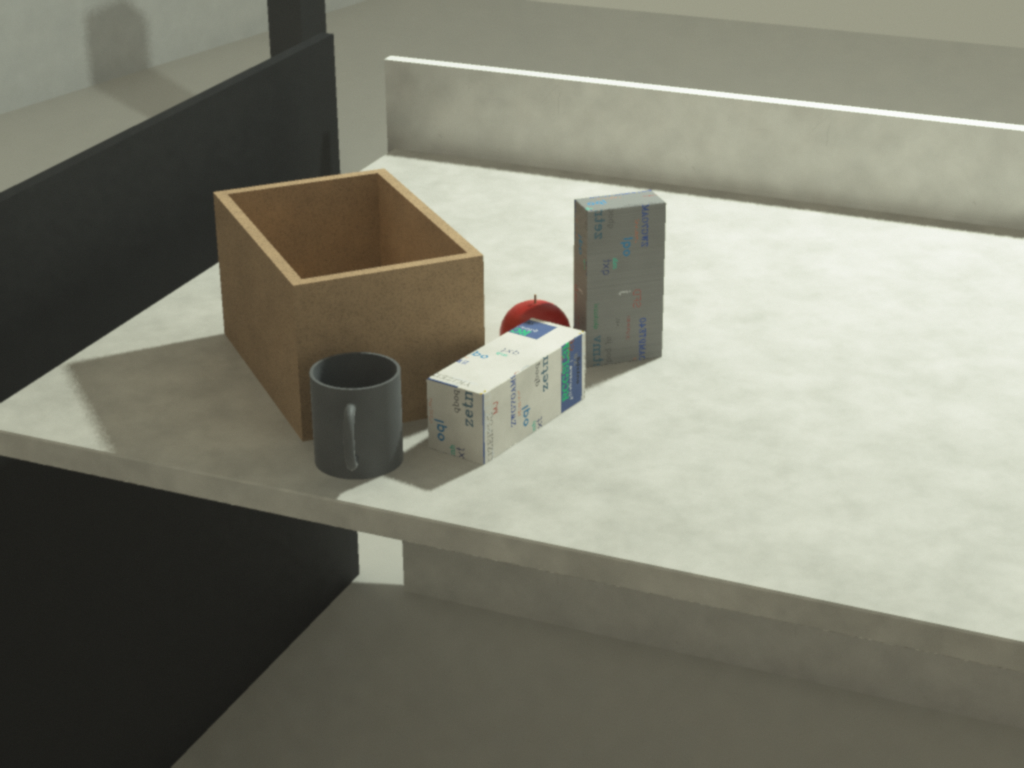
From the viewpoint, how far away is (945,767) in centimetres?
267.3

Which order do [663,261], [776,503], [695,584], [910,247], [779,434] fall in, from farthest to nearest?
1. [910,247]
2. [663,261]
3. [779,434]
4. [776,503]
5. [695,584]

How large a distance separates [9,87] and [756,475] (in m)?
4.159

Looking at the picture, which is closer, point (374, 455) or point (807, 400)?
point (374, 455)

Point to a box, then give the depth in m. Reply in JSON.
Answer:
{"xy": [619, 276], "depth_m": 2.054}

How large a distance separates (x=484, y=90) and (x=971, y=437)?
3.378ft

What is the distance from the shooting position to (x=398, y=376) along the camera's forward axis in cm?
184.6

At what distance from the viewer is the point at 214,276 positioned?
2341 millimetres

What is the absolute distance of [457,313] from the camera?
6.376ft

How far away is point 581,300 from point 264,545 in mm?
946

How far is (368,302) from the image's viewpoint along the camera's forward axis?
1898 millimetres

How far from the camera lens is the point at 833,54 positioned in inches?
238.04

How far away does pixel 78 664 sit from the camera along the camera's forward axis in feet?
7.962

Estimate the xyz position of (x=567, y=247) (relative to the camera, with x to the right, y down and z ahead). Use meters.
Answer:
(0.070, -0.173, 2.421)

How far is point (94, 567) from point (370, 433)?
73.0 cm

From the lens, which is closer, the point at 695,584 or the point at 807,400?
the point at 695,584

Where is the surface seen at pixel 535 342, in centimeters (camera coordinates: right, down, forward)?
(2.4, -4.3, 196.1)

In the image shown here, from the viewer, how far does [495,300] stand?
2.264 meters
